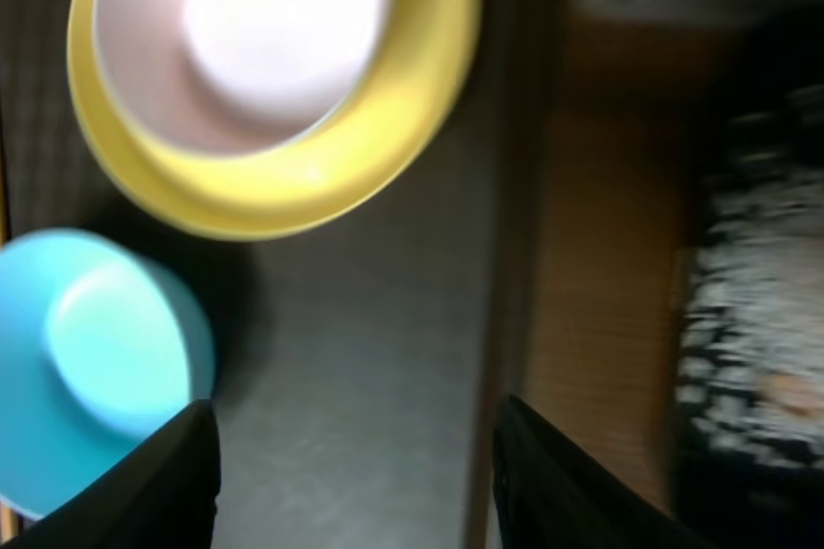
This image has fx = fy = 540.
Prompt: From the wrist camera view, is the yellow plate at (315, 167) on the gripper's left side?
Response: Yes.

Prompt: From the wrist camera view, is the blue bowl at (67, 358) on the gripper's left side?
Response: Yes.

Prompt: Compute the distance along the gripper's forward axis from the finger tips to the blue bowl at (67, 358). (Unit: centimeters)
Response: 15.1 cm.

Prompt: My hand camera: how far up or down to the yellow plate at (315, 167) from my aim (centimeters)?
Response: Up 0.3 cm.

Prompt: Robot self-check: advance 20 cm in gripper direction; still short of the yellow plate at (315, 167)?
Response: No.

